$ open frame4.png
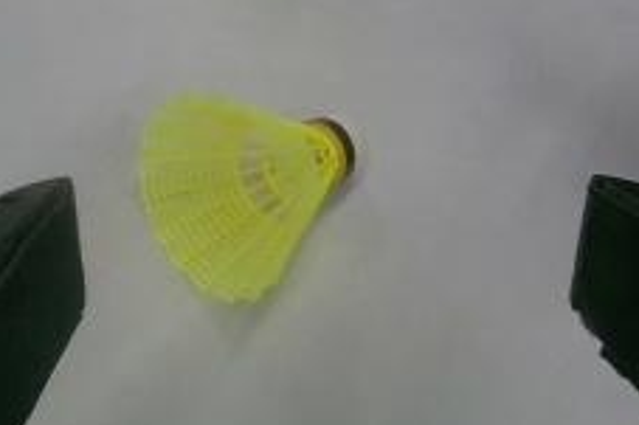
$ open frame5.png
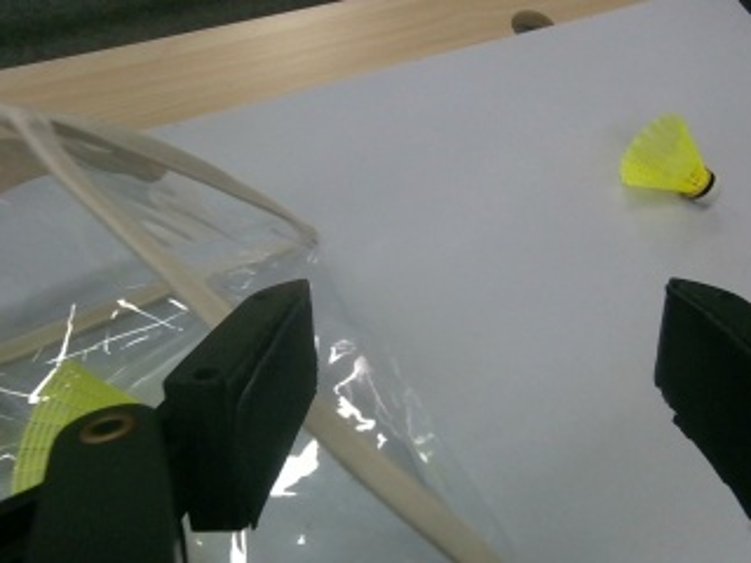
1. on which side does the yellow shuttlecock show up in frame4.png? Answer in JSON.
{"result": "left"}
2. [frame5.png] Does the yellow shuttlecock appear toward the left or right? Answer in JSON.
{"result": "right"}
